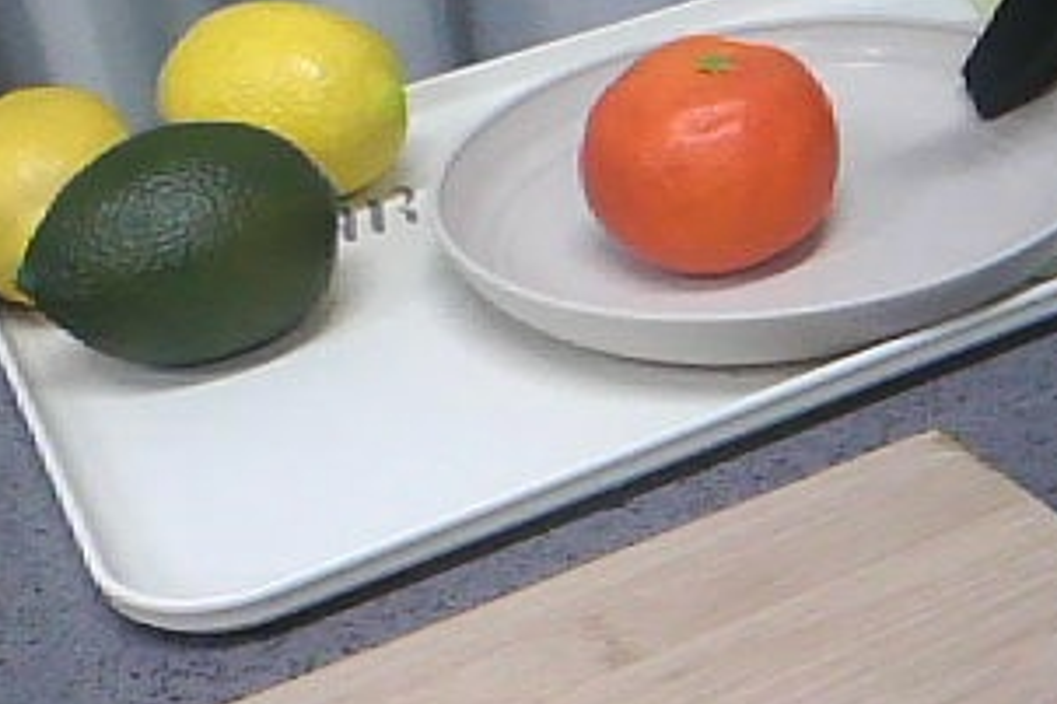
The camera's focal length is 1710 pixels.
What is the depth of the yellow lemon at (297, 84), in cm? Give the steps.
Real span ≈ 7.5 cm
Endpoints: (183, 36), (405, 130)
Span in pixels = √((405 − 183)² + (130 − 36)²) = 241 px
Depth = focal length × real span / span in pixels = 1710 × 7.5 / 241 = 53.2 cm
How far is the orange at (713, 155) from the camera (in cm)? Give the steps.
Real span ≈ 7.0 cm
Endpoints: (582, 155), (838, 155)
Span in pixels = 838 − 582 = 256 px
Depth = focal length × real span / span in pixels = 1710 × 7.0 / 256 = 46.8 cm
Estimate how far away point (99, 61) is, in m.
0.611
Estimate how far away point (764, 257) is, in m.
0.474
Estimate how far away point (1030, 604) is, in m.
0.334
